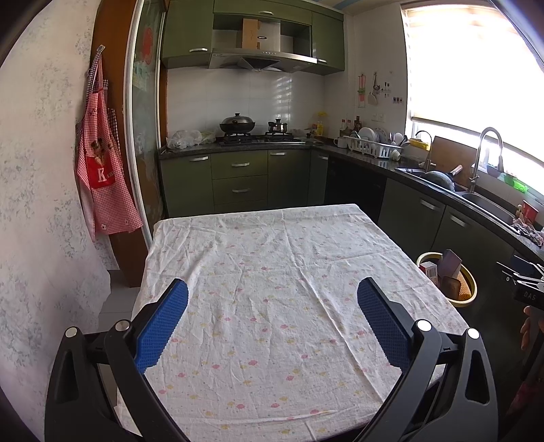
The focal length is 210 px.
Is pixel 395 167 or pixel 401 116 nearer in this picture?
pixel 395 167

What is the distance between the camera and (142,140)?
104.8cm

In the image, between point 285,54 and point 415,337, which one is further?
point 285,54

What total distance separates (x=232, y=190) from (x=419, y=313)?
160.1cm

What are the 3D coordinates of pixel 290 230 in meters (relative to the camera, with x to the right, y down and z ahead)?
(0.055, 0.016, 0.559)

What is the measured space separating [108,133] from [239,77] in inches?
59.94

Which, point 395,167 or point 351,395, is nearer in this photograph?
point 351,395

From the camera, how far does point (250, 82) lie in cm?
178.2

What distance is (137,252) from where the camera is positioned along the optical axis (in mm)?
1061

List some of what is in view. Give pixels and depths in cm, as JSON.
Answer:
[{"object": "floral-clothed tabletop", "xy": [272, 255], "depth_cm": 45.8}]

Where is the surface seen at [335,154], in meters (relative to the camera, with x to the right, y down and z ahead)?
(0.487, -0.523, 1.451)

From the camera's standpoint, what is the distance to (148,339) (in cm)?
6.5

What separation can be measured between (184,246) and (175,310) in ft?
1.347

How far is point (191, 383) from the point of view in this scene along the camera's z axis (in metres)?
0.199

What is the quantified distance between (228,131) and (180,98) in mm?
655

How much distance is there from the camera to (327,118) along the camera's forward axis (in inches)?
82.11

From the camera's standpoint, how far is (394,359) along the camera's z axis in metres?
0.062

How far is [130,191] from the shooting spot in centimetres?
87.9
